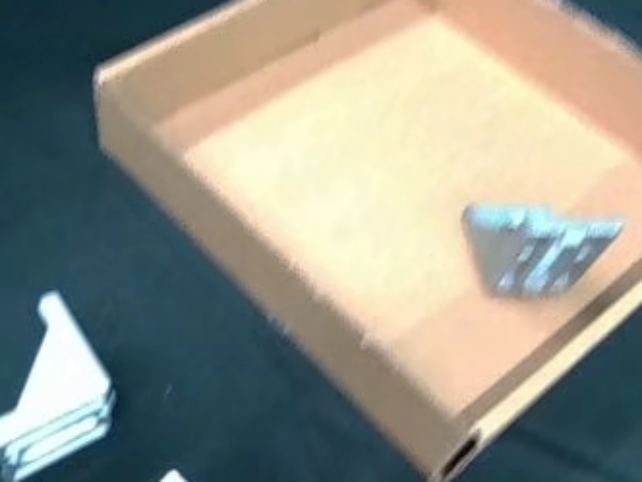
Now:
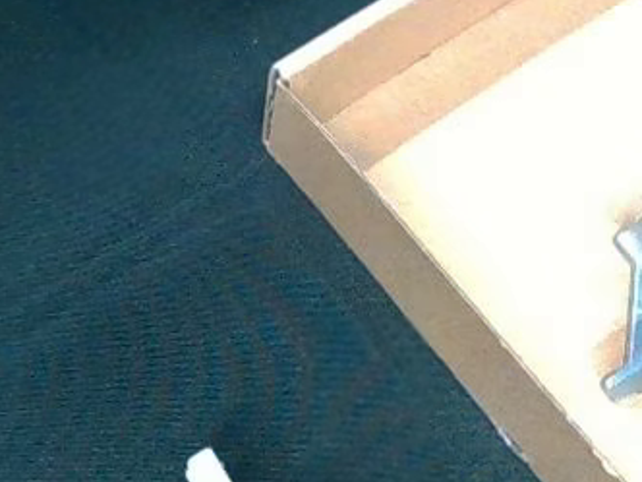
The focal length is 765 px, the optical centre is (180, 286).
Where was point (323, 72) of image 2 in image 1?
[138, 80]
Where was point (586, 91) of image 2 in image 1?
[333, 107]
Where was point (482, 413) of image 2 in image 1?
[263, 303]
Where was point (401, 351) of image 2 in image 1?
[204, 268]
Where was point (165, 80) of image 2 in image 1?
[34, 108]
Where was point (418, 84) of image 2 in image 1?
[215, 105]
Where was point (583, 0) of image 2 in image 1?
[330, 54]
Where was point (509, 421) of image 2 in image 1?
[276, 298]
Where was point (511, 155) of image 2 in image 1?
[281, 146]
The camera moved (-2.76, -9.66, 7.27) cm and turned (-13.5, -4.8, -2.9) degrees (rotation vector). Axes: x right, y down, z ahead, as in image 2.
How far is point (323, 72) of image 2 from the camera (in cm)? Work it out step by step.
In image 1: (138, 80)
Lens distortion: small
With the camera's turn undone = (138, 80) rotated by (13.5, 4.8, 2.9) degrees = (218, -131)
Disparity in y = -131 - 72 = -203 px
Pixels from centre = -131 - 286 = -417 px
Depth = (focal length * move down - pixels from centre * move ahead) / disparity = (765 * (-9.66) - (-417) * 7.27) / (-203) = (-7389.9 - (-3031.59)) / (-203) = -4358.31 / (-203) = 21.5 cm
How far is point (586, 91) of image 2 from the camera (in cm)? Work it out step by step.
In image 1: (333, 107)
Lens distortion: small
With the camera's turn undone = (333, 107) rotated by (13.5, 4.8, 2.9) degrees = (433, -94)
Disparity in y = -94 - 91 = -185 px
Pixels from centre = -94 - 286 = -380 px
Depth = (focal length * move down - pixels from centre * move ahead) / disparity = (765 * (-9.66) - (-380) * 7.27) / (-185) = (-7389.9 - (-2762.6)) / (-185) = -4627.3 / (-185) = 25.0 cm
